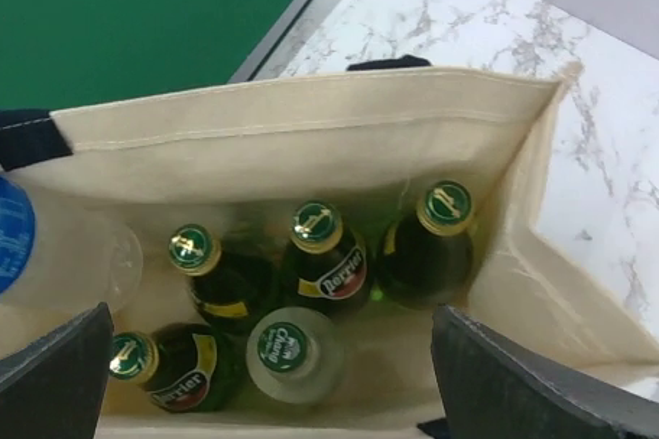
If the photo were mistakenly rotated 180 degrees and then flipped left-to-right, which side of centre would the canvas bag at (x=224, y=158) be on, right or left?
left
Would cropping away the right half of the photo leave the dark bottle cap at (x=195, y=251) in it?
yes
